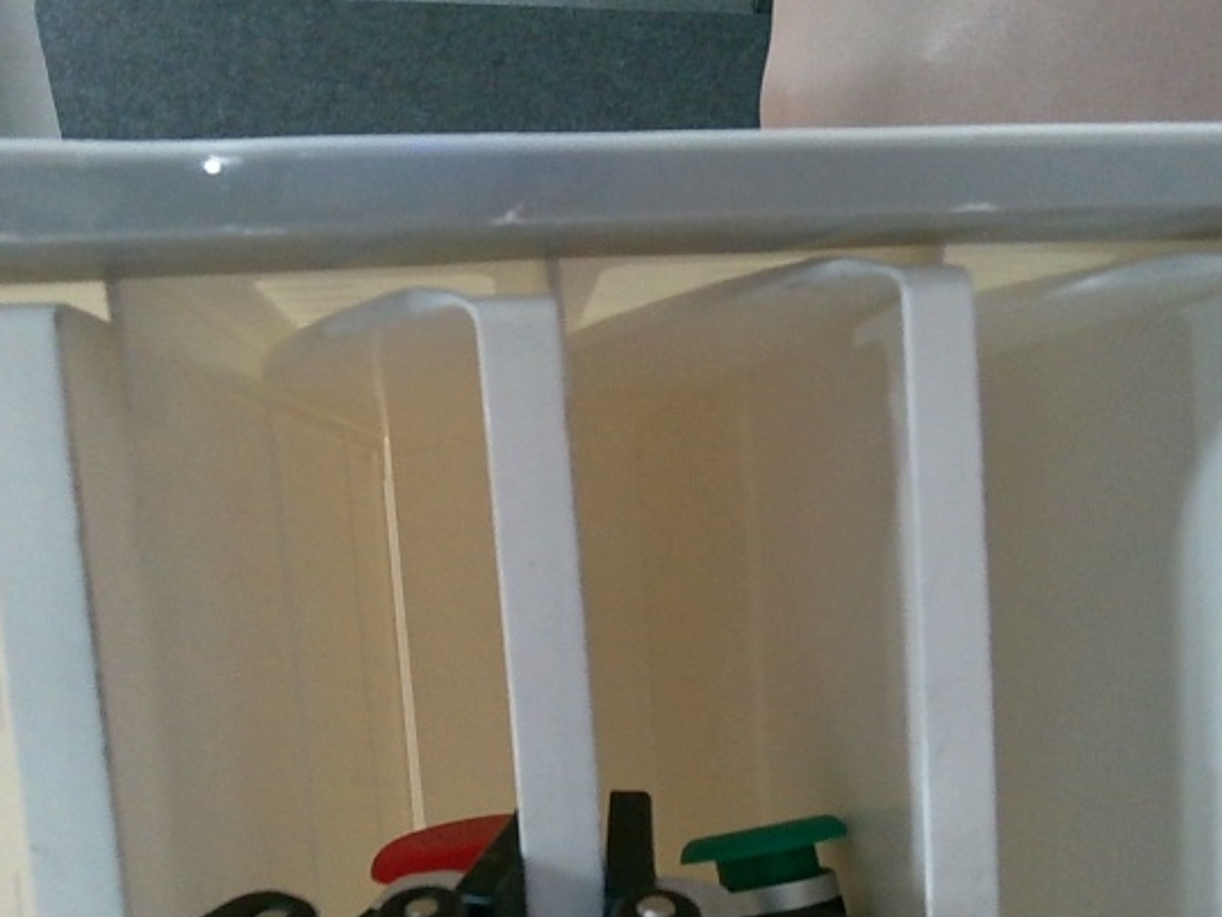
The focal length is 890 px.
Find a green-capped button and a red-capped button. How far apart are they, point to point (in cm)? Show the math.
Green-capped button: at (756, 858), depth ≈ 19.0 cm
Red-capped button: at (449, 847), depth ≈ 17.6 cm
Offset in the image plane ≈ 6.4 cm
Depth offset = 19.0 − 17.6 = 1.4 cm
Total distance = √(offset in the image plane² + depth offset²) = √(6.4² + 1.4²) = 6.6 cm
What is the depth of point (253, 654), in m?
0.177
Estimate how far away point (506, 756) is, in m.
0.300
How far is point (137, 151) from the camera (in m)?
0.113
